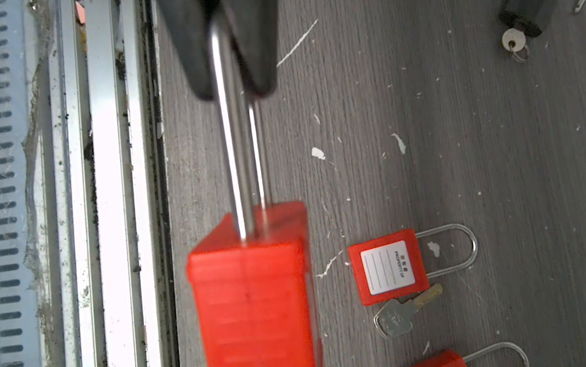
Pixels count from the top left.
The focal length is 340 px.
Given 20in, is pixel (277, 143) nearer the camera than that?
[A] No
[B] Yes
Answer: B
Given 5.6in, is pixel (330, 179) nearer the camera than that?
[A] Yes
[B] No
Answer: B
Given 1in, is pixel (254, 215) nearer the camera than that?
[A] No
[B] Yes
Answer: A
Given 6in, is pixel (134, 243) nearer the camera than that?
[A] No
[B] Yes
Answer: A
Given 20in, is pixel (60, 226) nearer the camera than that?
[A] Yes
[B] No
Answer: A
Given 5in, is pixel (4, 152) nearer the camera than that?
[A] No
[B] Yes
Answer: A
